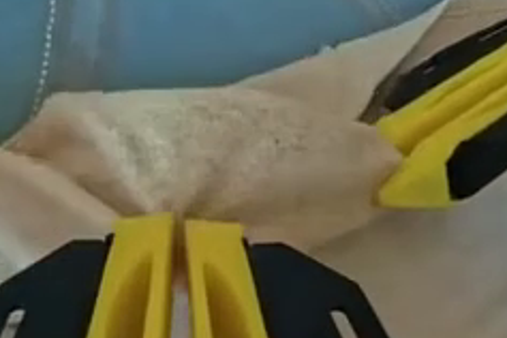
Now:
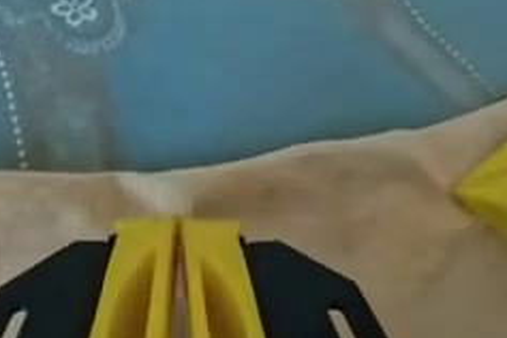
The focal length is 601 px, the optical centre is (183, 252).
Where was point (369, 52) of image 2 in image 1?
out of view
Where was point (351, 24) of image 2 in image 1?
out of view
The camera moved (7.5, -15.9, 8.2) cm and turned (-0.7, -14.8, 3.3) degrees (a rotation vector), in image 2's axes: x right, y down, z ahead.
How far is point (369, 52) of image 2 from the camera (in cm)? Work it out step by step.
Match in image 1: out of view, so can't triangulate
Estimated depth ≈ 35.7 cm
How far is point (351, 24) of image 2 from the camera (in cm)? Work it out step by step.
Match in image 1: out of view, so can't triangulate
Estimated depth ≈ 36.1 cm
